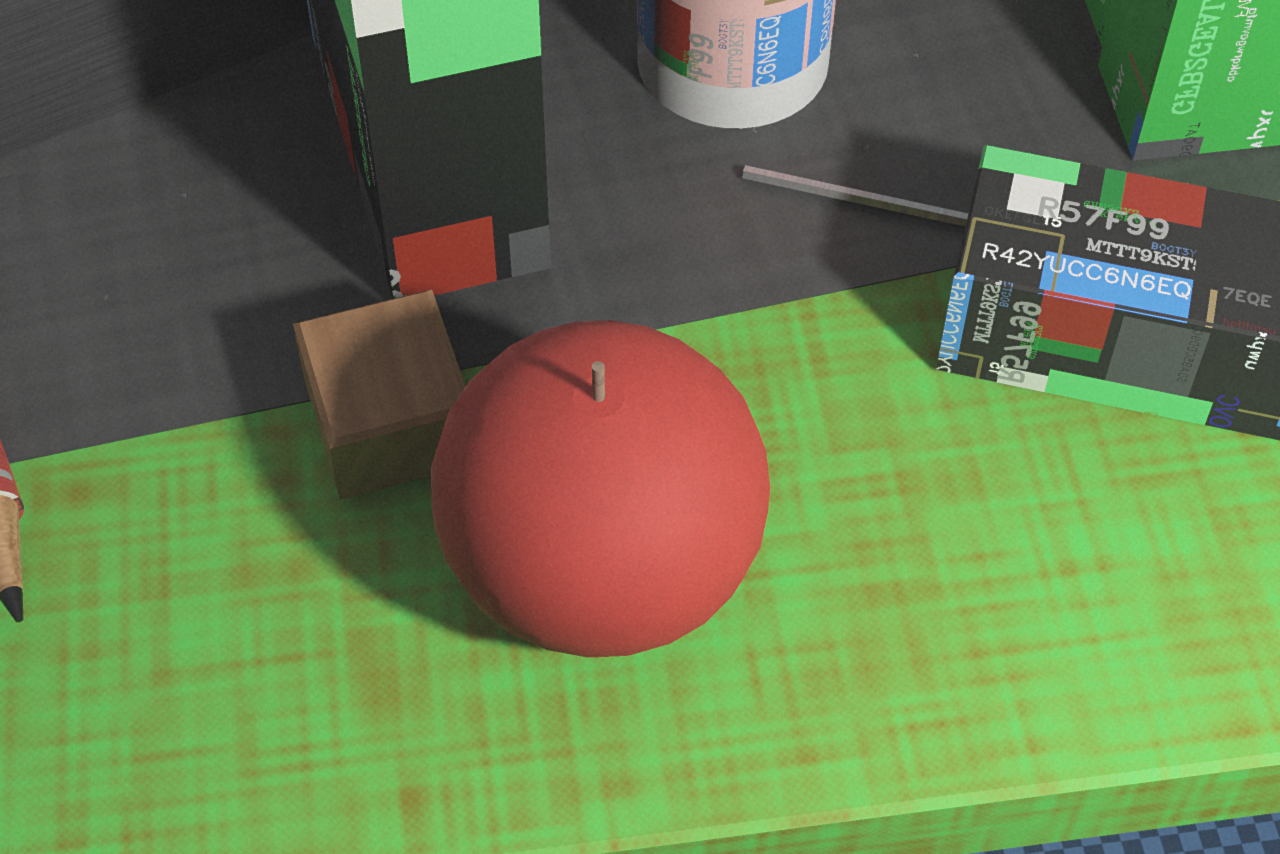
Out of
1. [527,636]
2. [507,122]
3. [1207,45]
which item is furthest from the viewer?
[1207,45]

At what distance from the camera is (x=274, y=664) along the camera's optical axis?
0.475 metres

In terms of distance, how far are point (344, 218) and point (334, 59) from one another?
42 mm

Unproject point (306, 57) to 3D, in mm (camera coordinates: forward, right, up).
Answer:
(582, -90, 99)

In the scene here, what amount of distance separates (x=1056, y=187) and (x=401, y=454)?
6.48 inches

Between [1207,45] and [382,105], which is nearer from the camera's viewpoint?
[382,105]

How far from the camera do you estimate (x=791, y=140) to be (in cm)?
56.5

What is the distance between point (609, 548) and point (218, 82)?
8.50 inches

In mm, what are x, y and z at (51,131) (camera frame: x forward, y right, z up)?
(562, -153, 77)

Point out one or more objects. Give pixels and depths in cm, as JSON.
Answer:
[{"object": "block", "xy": [380, 389], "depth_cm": 48.8}]

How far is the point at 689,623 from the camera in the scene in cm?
44.8

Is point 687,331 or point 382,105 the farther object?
point 687,331

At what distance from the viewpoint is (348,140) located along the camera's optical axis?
54.9cm

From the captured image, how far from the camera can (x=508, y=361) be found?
17.65 inches

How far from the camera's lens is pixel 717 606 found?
45.2 centimetres

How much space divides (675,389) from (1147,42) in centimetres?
17.9

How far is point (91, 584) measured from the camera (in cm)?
48.7

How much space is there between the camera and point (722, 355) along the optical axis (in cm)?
52.5
